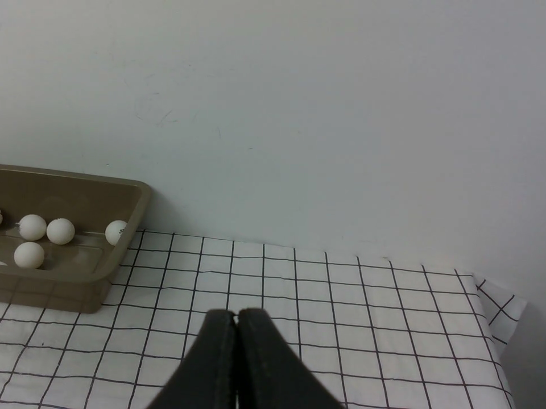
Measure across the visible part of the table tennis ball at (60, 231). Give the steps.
Real span ≈ 4.1 cm
Edges: (46, 231), (74, 231)
Apparent span = 74 - 46 = 28 px
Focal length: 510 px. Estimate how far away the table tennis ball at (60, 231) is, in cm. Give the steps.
Distance from the camera = focal length × real span / apparent span = 510 × 4.1 / 28 = 74.7 cm
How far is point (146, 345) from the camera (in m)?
0.636
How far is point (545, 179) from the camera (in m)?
0.669
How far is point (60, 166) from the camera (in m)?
0.787
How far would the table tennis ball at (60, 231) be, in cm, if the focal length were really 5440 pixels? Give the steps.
Distance from the camera = focal length × real span / apparent span = 5440 × 4.1 / 28 = 796.6 cm
